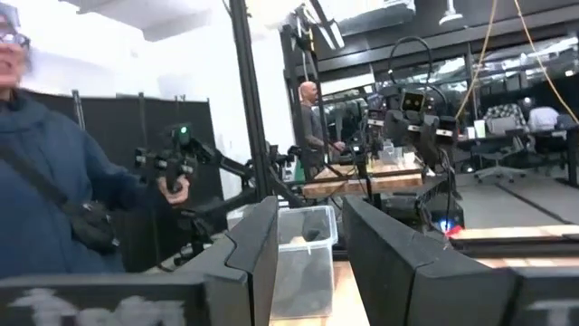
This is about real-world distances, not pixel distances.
Let me check the distance from point [379, 19] to point [272, 78].
170 cm
What is the distance between the camera and point [154, 53]?
382 cm
Which is further into the scene, point [510, 240] or point [114, 33]?
point [114, 33]
Now determine: point [46, 58] or point [336, 43], which is farther from the camera?
point [336, 43]
Tell me the distance between the camera and point [272, 78].
357 cm
